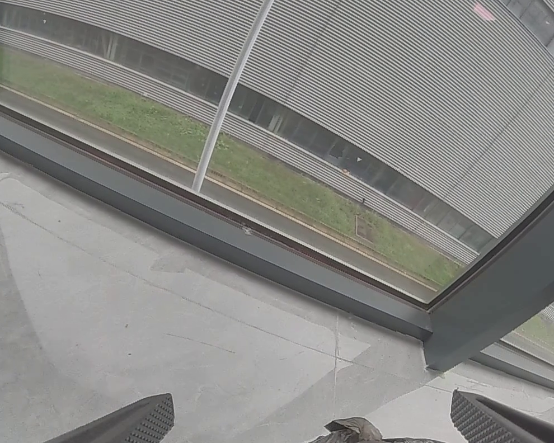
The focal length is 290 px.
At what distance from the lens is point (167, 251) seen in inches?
20.82

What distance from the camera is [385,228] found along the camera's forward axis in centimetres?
57.3

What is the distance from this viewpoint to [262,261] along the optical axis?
560 mm

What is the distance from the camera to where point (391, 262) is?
61.3 centimetres

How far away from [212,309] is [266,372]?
0.461ft

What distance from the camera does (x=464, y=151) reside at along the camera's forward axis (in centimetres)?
45.5

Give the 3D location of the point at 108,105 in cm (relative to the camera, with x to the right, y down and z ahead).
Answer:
(-33.2, -23.1, 51.8)

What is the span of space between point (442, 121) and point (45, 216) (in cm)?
72.4

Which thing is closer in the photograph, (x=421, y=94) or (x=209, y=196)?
(x=421, y=94)

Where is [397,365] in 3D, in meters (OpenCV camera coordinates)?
(0.259, 0.311, 0.547)

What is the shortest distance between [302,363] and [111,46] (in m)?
0.670

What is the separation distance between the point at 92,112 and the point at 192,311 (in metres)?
0.447

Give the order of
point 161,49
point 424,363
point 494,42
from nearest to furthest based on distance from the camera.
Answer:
point 494,42, point 161,49, point 424,363

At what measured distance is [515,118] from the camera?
1.305 ft

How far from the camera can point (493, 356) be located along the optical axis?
0.639 m

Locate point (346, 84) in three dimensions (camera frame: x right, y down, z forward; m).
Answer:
(0.108, -0.225, 0.443)

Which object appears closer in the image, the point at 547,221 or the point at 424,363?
the point at 547,221

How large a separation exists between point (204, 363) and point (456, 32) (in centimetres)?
64.3

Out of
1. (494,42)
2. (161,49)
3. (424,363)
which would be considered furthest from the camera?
(424,363)

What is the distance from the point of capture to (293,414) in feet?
1.307

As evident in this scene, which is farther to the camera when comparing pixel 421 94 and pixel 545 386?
pixel 545 386

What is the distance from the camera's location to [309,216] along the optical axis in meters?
0.588

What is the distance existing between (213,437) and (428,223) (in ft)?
1.786
